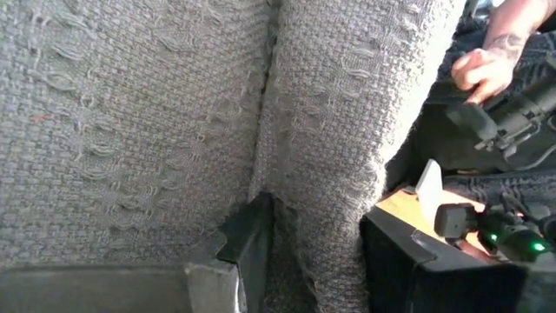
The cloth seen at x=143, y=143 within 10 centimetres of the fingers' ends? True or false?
true
